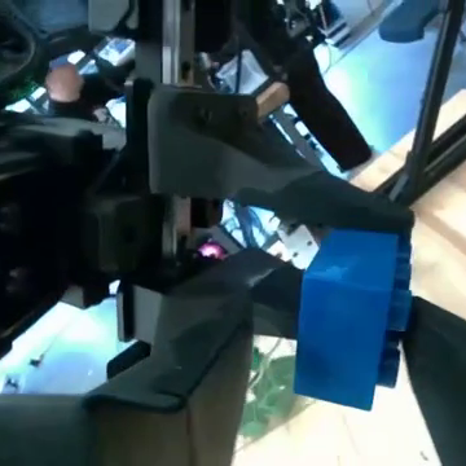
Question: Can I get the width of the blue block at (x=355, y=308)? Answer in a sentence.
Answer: The blue block at (x=355, y=308) is approximately 2.4 cm in width.

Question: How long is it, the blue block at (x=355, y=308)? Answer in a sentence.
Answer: The span of the blue block at (x=355, y=308) along its longest direction is 4.5 cm.

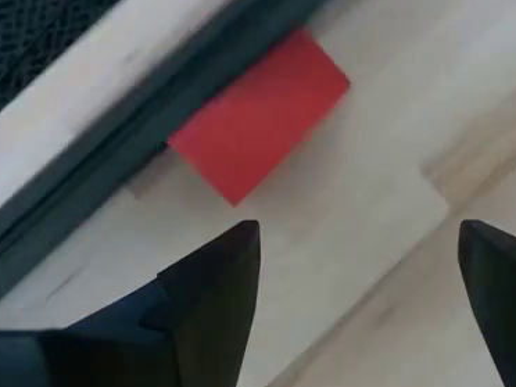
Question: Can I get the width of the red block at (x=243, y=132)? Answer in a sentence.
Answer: The red block at (x=243, y=132) is approximately 2.9 cm in width.

